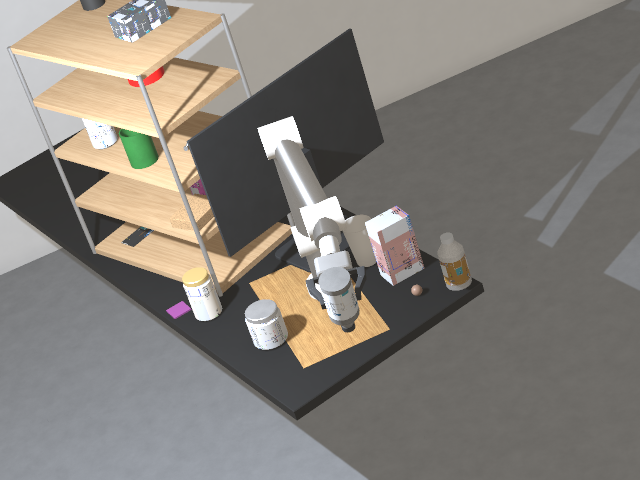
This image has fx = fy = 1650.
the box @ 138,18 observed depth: 397 centimetres
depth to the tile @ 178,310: 416 centimetres
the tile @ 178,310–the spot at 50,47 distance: 73 centimetres
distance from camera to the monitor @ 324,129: 414 centimetres
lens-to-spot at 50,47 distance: 409 centimetres
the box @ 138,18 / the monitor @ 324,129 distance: 54 centimetres
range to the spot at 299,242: 395 centimetres
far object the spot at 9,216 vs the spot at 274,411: the spot at 9,216
